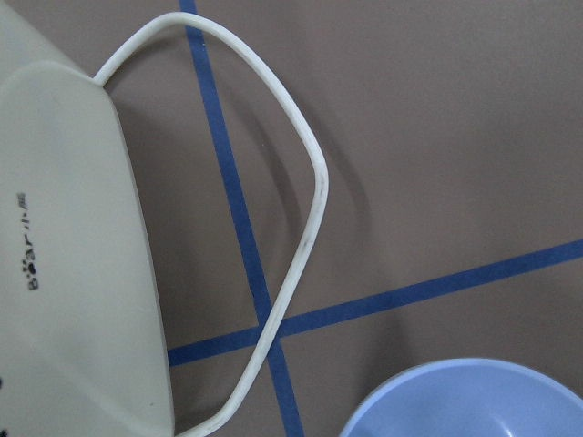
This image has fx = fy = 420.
What is the depth value of the spot at 409,107 (mm)? 257 millimetres.
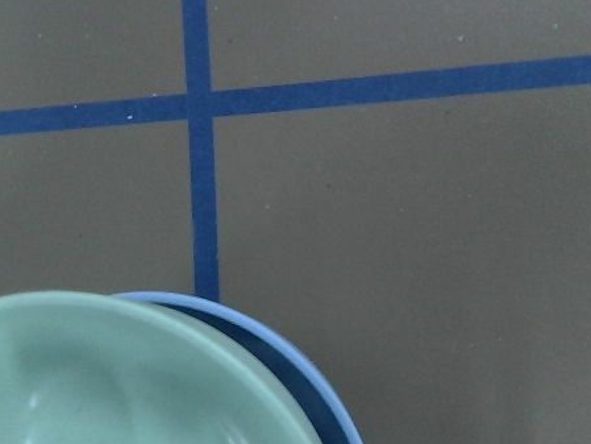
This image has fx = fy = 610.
What is the depth value of the spot at 113,357 (mm)? 187 millimetres.
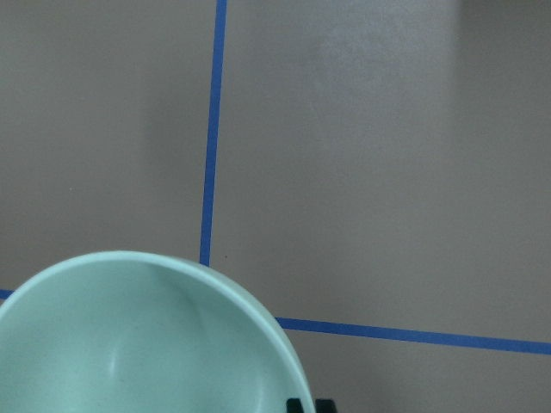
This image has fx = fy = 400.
What is the depth value of the spot at 309,140 (mm)? 365 millimetres.
